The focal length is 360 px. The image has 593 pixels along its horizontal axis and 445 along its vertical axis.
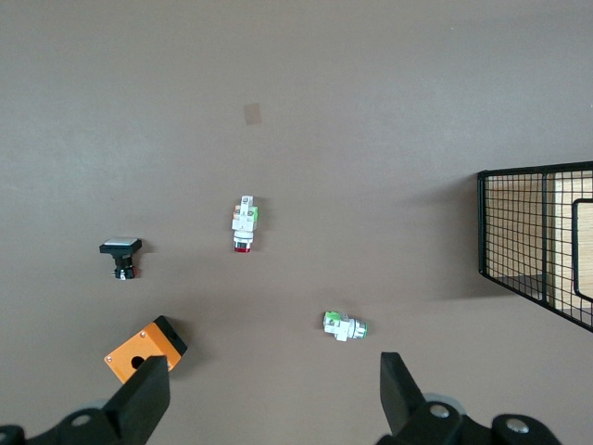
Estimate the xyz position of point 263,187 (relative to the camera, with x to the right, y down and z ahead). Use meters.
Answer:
(-0.054, -0.059, 0.545)

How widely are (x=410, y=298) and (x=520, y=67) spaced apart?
374 mm

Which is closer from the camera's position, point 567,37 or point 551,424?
point 567,37

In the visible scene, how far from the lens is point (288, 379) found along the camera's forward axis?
58.0 cm

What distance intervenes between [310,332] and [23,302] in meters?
0.470

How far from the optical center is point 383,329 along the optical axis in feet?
1.851

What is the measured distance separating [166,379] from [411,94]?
1.652 feet

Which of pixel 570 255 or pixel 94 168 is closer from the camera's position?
pixel 570 255

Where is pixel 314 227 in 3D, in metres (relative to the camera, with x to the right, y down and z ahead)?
(0.023, 0.002, 0.549)

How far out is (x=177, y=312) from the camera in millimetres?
573

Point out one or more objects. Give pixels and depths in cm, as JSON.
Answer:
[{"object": "orange box", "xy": [145, 348], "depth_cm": 51.2}]

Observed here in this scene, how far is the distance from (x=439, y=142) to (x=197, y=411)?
1.887 ft

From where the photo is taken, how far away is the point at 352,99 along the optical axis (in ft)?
1.723

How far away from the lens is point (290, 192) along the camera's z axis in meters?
0.545

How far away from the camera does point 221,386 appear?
1.920ft

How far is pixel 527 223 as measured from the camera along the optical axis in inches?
16.61

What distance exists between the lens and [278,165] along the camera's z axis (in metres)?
0.541

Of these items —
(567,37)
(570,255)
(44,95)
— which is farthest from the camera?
(44,95)
